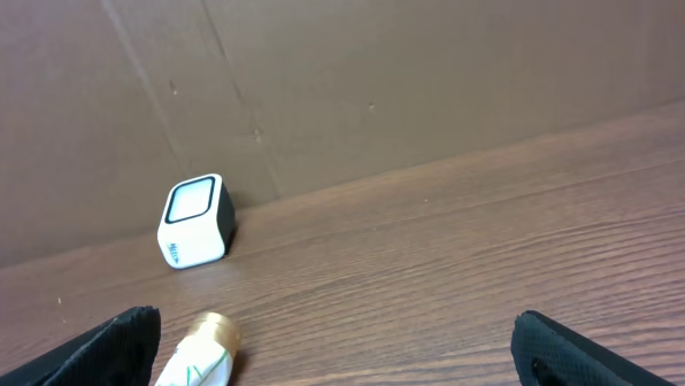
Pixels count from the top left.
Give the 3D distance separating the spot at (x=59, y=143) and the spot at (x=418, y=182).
About 0.617 m apart.
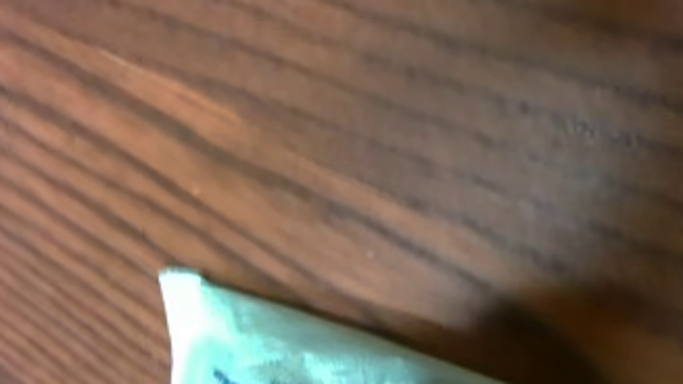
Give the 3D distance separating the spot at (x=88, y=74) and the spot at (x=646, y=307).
About 0.100 m apart.
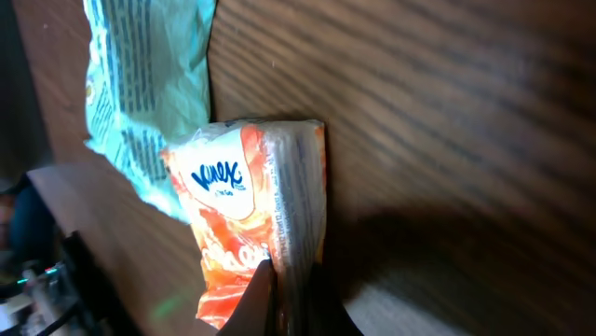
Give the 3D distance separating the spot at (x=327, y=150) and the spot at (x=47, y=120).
About 0.341 m apart.
